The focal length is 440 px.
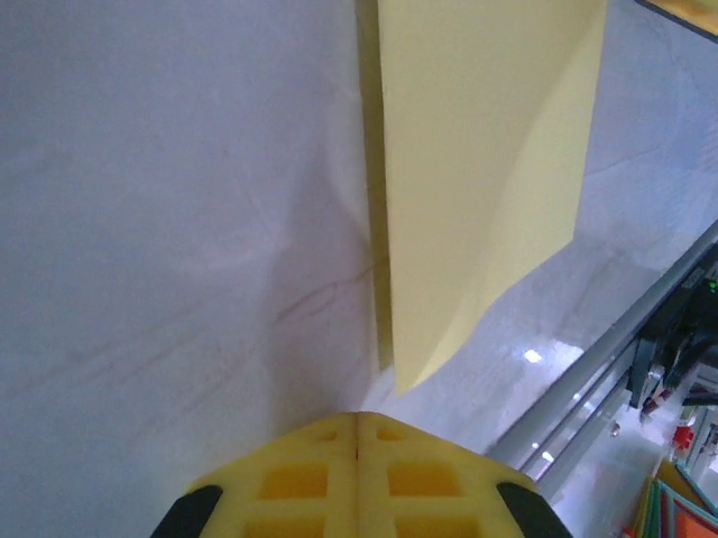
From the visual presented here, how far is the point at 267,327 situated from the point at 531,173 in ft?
0.28

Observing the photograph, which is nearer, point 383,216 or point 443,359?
point 383,216

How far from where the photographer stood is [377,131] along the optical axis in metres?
0.08

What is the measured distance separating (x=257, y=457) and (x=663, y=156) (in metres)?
0.23

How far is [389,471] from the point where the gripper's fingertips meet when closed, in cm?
2.3

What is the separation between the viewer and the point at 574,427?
243 millimetres

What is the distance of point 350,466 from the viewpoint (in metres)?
0.07

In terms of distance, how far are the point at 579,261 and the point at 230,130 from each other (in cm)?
15.2

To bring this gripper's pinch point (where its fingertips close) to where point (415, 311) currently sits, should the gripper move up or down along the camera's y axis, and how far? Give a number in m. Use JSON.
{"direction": "up", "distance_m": 0.026}

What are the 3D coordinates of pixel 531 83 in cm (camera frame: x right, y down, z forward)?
(4.4, -4.6, 10.7)

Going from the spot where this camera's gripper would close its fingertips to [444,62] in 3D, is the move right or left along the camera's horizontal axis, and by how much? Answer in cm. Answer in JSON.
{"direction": "right", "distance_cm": 1.7}

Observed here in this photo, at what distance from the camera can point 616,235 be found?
190mm

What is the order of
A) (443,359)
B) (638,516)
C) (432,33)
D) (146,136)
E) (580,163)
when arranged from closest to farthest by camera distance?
(146,136) → (432,33) → (443,359) → (580,163) → (638,516)

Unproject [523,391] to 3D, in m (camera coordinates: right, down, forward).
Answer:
(0.066, 0.047, 0.170)

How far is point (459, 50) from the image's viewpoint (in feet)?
0.28

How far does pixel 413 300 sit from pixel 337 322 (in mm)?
22

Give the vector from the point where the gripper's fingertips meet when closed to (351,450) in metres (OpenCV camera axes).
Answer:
(-0.001, -0.005, -0.019)

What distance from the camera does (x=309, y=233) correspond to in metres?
0.07

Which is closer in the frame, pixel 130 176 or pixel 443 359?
pixel 130 176

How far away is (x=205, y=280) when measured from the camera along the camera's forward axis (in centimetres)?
6.4

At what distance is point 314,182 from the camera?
72 mm

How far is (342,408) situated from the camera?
0.314 feet

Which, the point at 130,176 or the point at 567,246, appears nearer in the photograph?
the point at 130,176

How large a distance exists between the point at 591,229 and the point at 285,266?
14.0 centimetres

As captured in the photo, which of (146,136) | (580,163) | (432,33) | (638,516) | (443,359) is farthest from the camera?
(638,516)

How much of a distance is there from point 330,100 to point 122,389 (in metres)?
0.05

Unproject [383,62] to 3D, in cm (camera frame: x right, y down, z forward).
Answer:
(0.5, -3.5, 7.4)
